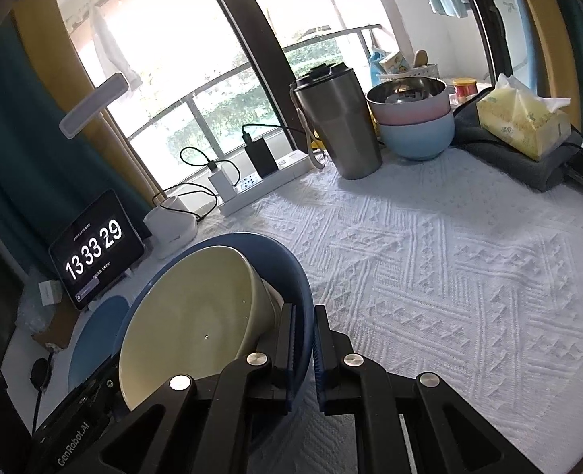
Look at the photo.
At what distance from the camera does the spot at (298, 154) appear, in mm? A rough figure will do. Around 456 millimetres
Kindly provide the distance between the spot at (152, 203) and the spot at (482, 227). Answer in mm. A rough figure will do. Around 577 millimetres
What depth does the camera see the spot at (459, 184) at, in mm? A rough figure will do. Around 238 millimetres
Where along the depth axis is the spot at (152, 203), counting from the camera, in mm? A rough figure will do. Around 484 millimetres
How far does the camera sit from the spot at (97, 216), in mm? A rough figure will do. Around 422 millimetres
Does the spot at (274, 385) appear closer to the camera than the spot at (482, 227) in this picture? Yes
